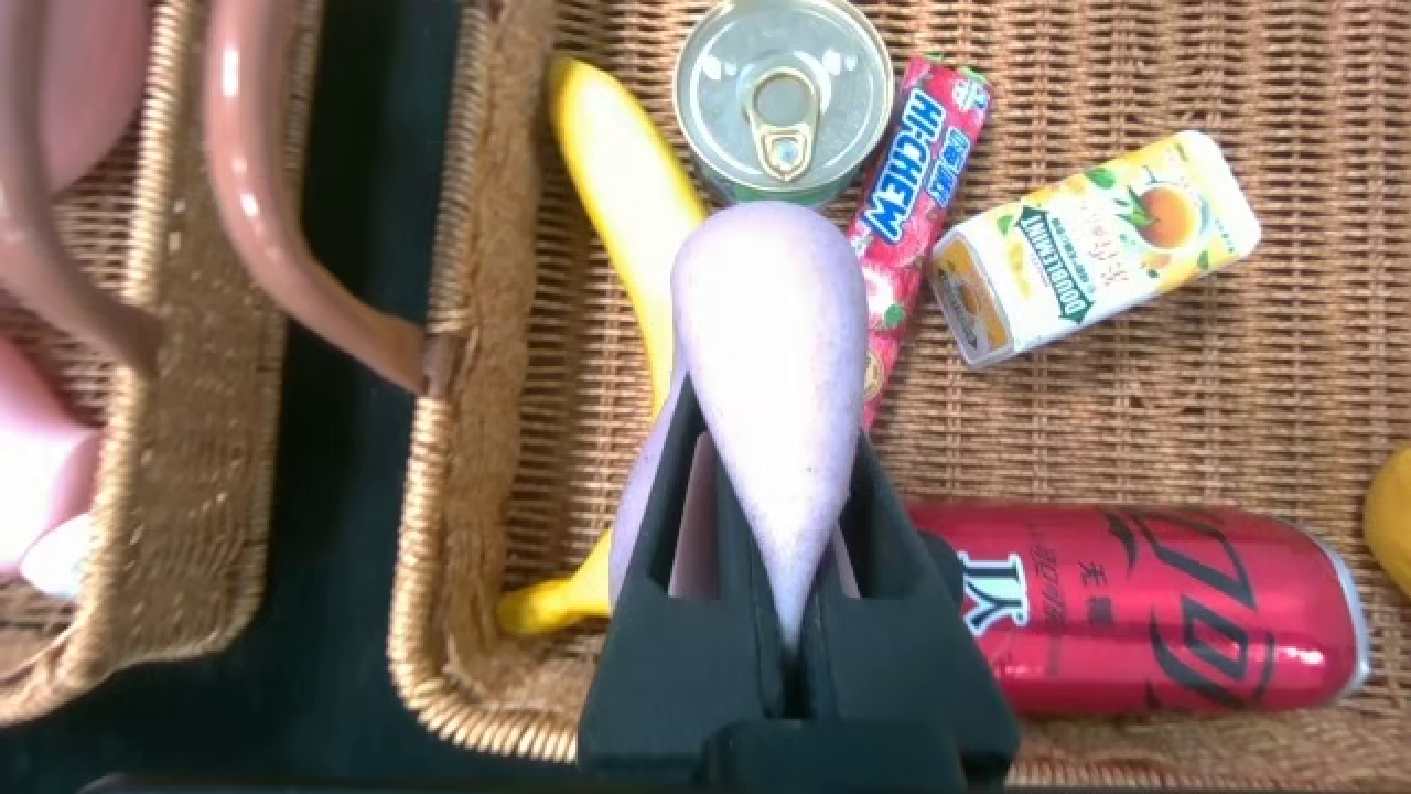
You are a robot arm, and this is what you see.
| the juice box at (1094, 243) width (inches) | 1.6 |
